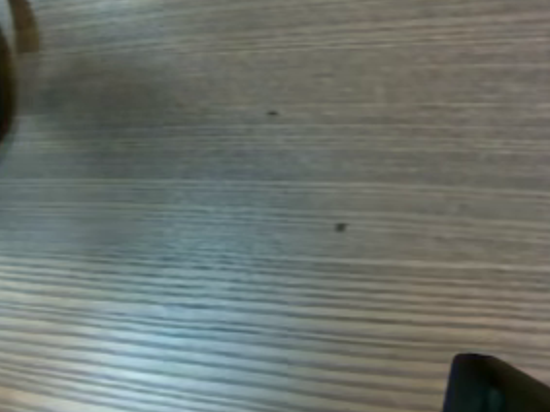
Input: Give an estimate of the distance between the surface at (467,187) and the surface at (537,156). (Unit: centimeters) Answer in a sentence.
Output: The real-world distance between the surface at (467,187) and the surface at (537,156) is approximately 2.6 centimetres.
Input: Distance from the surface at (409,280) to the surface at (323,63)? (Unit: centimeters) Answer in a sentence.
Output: As the crow flies, the surface at (323,63) to the surface at (409,280) is 9.7 centimetres.
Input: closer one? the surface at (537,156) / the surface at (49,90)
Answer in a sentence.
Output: Comparing the surface at (537,156) and the surface at (49,90), the smaller distance from the camera belongs to the surface at (537,156).
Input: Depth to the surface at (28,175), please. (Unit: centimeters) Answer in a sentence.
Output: The distance from the camera to the surface at (28,175) is 30.5 centimetres.
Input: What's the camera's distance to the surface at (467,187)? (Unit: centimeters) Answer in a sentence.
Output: Relative to the camera, the surface at (467,187) sits at a depth of 25.5 centimetres.
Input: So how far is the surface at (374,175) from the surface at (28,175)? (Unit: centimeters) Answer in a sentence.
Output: The surface at (28,175) lies at a distance from the surface at (374,175) of about 16.9 centimetres.
